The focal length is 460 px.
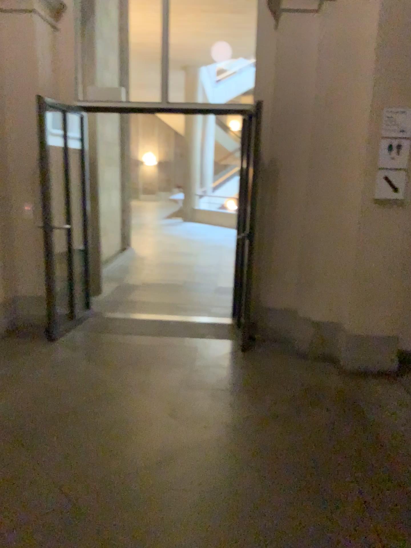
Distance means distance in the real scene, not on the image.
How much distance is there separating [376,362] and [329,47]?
8.18 ft

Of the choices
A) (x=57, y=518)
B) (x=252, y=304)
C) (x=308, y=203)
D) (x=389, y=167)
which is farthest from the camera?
(x=252, y=304)

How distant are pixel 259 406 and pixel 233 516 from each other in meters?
1.04

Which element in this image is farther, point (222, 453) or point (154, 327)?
point (154, 327)

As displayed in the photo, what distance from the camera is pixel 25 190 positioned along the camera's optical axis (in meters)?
4.26

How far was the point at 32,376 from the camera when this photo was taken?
345cm

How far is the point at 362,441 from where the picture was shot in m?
2.73

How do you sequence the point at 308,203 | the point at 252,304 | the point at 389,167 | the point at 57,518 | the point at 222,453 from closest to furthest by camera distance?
the point at 57,518, the point at 222,453, the point at 389,167, the point at 308,203, the point at 252,304

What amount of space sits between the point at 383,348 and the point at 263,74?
8.16ft

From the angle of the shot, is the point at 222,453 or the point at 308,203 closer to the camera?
the point at 222,453

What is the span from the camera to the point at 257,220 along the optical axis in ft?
13.8

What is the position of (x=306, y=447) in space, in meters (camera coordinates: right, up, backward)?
(0.57, -1.00, -2.64)

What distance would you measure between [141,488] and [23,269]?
2.71 metres

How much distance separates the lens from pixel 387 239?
3.42 metres

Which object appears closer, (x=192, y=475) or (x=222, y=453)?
(x=192, y=475)

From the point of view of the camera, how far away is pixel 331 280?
3865 mm

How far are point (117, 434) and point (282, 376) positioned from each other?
1410mm

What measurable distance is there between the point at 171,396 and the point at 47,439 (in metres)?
0.88

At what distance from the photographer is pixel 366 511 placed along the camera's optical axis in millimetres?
2164

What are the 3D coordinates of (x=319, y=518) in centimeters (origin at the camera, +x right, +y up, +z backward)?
(51, -112, -211)

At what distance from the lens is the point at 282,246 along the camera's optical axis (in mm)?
4121

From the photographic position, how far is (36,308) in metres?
4.31

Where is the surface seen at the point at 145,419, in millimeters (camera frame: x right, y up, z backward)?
(-382, -924, -2896)
